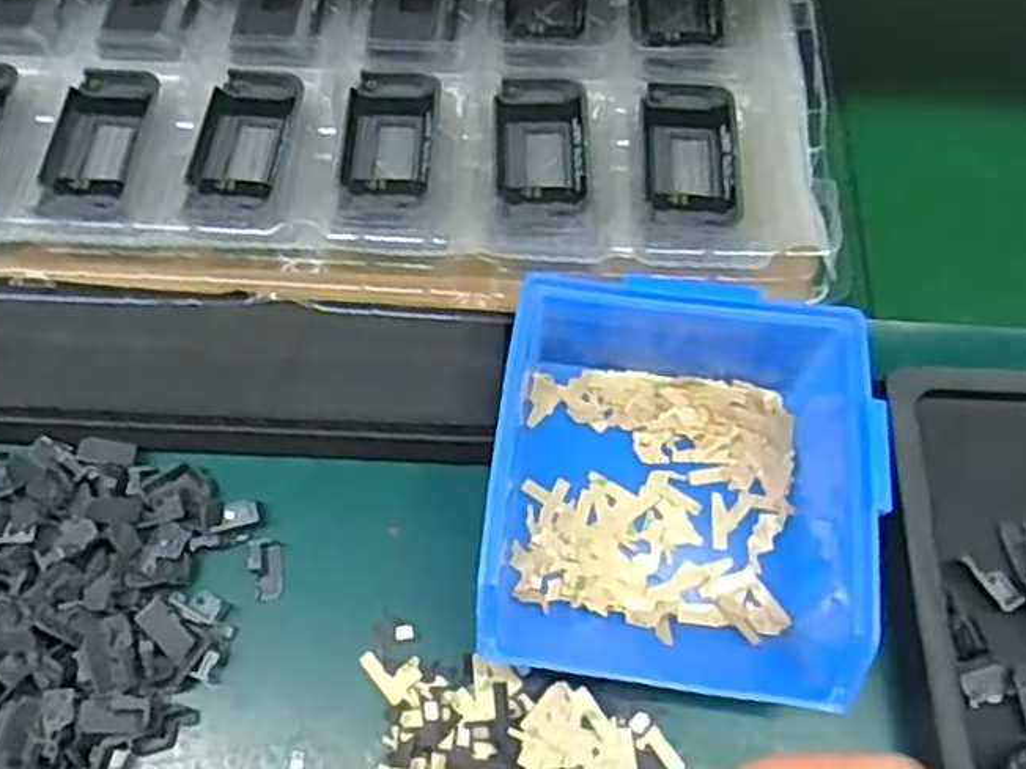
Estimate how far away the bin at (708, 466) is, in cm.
34.2
